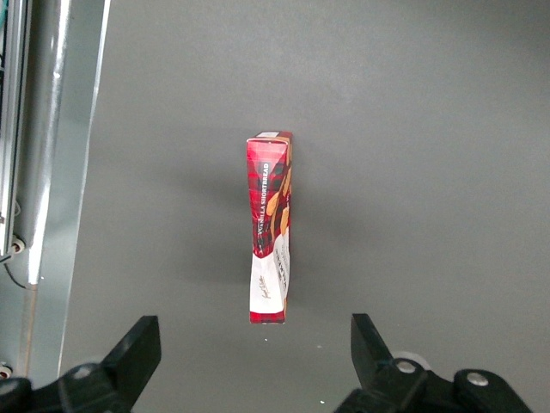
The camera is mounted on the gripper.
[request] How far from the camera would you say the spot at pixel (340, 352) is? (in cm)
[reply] 51.6 centimeters
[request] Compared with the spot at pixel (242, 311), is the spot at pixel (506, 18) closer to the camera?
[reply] yes
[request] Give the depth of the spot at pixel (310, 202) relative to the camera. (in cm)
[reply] 44.9 centimeters
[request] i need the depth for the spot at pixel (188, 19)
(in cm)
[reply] 39.2 centimeters
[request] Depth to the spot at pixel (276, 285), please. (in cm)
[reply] 37.5 centimeters
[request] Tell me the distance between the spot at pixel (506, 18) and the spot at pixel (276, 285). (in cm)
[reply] 40.0 centimeters
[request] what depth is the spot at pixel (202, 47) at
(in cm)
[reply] 40.0 centimeters
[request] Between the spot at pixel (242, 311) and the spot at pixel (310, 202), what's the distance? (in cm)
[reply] 19.6 centimeters
